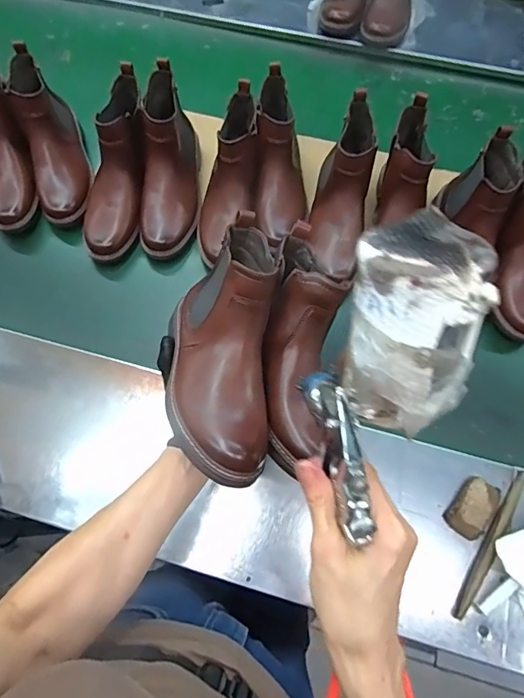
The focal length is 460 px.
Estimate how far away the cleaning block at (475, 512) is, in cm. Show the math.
Opposite edges: (491, 484), (458, 534)
True size ≈ 7.7 cm
Size in pixels = sqrt((491 - 458)^2 + (534 - 484)^2) = 60 px
Distance from the camera = focal length * true size / size in pixels = 460 * 7.7 / 60 = 59.0 cm
